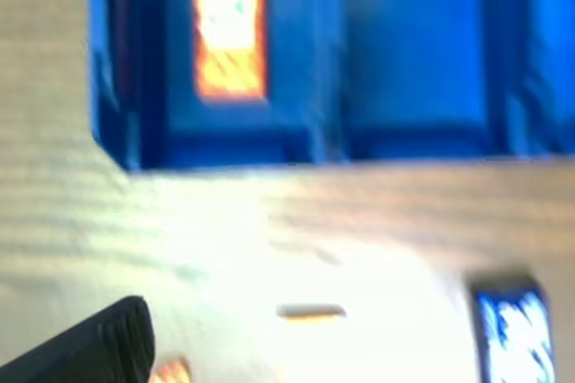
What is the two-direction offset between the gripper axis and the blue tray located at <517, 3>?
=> Shift 6.6 centimetres right and 2.4 centimetres up.
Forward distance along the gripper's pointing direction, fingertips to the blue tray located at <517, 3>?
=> Approximately 19.0 centimetres.
